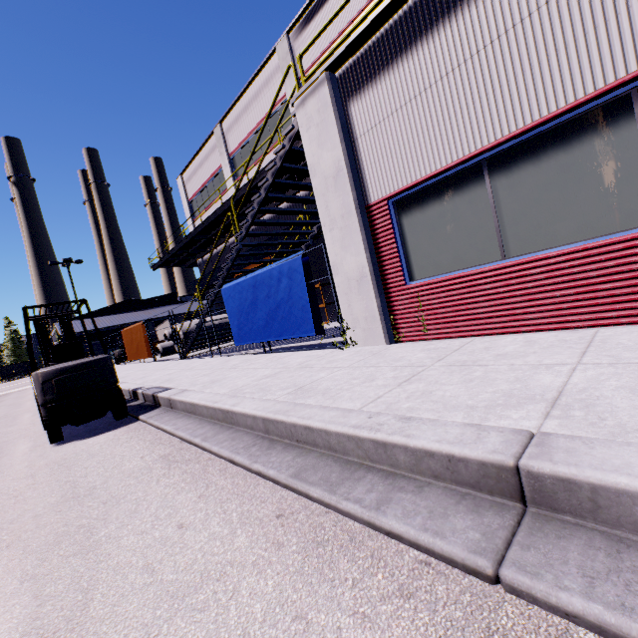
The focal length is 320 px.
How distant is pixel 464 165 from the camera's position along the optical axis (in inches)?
179

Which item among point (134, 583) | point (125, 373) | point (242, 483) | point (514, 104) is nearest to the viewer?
point (134, 583)

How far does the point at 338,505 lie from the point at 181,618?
0.85m

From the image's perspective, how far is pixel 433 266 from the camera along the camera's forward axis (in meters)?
5.25

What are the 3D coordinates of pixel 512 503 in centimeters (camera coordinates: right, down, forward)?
(90, 86, 148)

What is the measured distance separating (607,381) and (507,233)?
2891mm

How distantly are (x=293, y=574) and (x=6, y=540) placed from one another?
95.5 inches

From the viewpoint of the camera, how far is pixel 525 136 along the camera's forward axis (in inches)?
157

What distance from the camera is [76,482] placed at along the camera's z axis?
3.17m

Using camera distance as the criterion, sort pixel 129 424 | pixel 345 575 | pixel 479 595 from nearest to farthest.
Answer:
1. pixel 479 595
2. pixel 345 575
3. pixel 129 424

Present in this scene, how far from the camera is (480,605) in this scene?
1.14 meters

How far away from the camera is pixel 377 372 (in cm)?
368

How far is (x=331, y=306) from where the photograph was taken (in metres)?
18.2

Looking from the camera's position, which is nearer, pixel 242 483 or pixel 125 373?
pixel 242 483

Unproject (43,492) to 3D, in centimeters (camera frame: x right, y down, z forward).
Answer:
(-269, 170, 312)

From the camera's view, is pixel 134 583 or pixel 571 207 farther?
pixel 571 207

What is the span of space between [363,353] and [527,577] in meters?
3.96

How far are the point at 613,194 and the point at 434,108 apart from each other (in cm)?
256

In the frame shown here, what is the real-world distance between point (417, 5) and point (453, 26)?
2.37 ft

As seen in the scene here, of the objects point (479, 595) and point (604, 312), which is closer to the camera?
point (479, 595)

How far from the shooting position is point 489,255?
4.61m

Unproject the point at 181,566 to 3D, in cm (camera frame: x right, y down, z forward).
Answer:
(-72, 130, 168)

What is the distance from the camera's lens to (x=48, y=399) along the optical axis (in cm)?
476
